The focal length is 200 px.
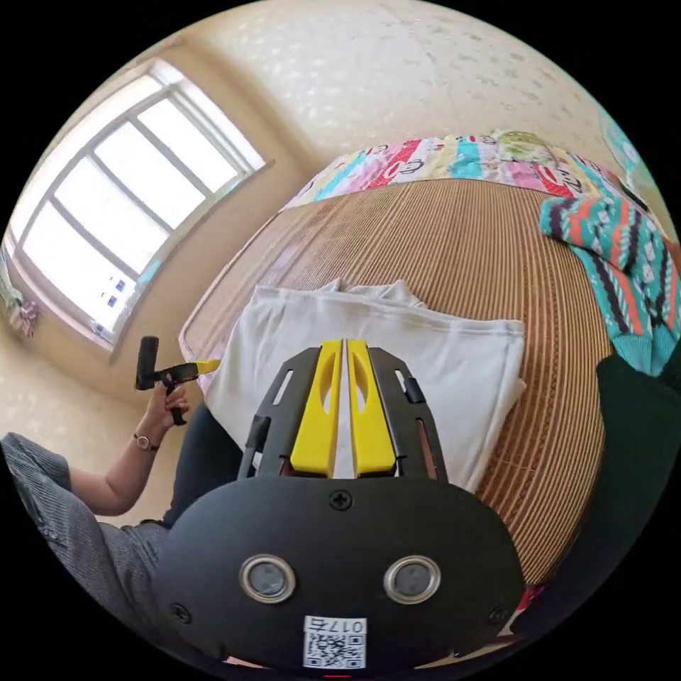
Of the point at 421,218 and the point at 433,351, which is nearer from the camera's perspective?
the point at 433,351

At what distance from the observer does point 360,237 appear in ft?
1.730

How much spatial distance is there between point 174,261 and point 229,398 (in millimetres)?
1407

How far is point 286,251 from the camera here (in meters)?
0.706

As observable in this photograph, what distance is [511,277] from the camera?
0.924 feet

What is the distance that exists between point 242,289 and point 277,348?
45.3cm

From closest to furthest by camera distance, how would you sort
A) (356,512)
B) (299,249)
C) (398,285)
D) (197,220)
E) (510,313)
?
(356,512) → (510,313) → (398,285) → (299,249) → (197,220)

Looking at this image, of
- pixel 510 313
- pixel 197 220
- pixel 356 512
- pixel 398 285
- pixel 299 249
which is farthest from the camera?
pixel 197 220

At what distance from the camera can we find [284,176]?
1.443 meters

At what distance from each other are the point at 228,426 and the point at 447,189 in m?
0.937

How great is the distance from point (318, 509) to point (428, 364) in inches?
10.62

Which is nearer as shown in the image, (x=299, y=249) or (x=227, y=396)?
(x=227, y=396)

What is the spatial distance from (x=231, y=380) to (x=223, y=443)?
18.2 cm

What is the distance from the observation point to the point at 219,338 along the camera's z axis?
62.6 centimetres

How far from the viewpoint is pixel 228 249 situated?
1.343m

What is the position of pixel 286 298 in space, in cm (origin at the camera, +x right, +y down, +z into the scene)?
(-14.4, -12.9, 49.4)

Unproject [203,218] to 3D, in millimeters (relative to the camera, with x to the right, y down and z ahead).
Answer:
(-1089, -1020, 1146)

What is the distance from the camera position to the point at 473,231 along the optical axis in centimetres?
36.3

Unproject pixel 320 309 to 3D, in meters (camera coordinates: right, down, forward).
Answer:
(-0.046, -0.083, 0.423)

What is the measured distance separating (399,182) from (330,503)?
3.106 feet

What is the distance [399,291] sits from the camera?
0.364 meters

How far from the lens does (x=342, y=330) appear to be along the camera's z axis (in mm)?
375
